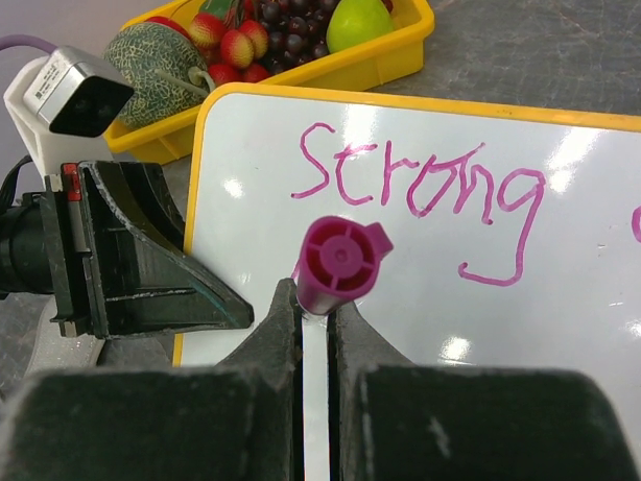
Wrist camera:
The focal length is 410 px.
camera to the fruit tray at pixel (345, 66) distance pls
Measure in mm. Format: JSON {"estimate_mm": 412}
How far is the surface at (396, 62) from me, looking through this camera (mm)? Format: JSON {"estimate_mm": 422}
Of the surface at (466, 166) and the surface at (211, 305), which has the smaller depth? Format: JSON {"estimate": "surface at (466, 166)"}
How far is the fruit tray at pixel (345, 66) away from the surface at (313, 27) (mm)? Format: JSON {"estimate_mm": 86}
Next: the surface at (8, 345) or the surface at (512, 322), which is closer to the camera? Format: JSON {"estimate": "surface at (512, 322)"}
